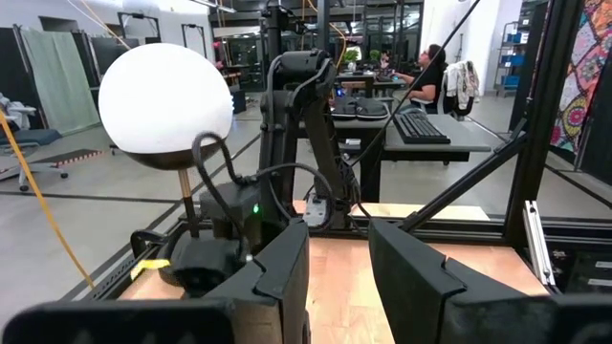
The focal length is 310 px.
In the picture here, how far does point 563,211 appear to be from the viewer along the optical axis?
2536 mm

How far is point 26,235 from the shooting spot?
2.403 meters

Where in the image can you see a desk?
(448, 132)

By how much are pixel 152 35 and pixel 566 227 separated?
5.784 meters

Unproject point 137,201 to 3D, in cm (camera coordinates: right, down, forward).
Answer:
(-164.9, 25.1, 295.9)

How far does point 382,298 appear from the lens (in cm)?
9.2

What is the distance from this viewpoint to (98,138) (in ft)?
16.552

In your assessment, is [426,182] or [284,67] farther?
[426,182]

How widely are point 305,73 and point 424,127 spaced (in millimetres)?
927

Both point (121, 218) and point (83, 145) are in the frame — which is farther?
point (83, 145)

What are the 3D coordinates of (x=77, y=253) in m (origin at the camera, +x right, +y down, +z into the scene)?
(-1.634, 0.557, 2.167)

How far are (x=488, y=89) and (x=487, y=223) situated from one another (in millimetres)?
5476

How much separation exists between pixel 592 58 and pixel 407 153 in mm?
3357

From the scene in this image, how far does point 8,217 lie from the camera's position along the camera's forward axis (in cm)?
269.7

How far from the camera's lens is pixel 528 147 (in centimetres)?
56.7

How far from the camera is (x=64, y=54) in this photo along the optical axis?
15.984ft

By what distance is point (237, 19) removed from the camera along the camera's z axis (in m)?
5.049

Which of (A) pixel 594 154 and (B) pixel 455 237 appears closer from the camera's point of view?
(B) pixel 455 237
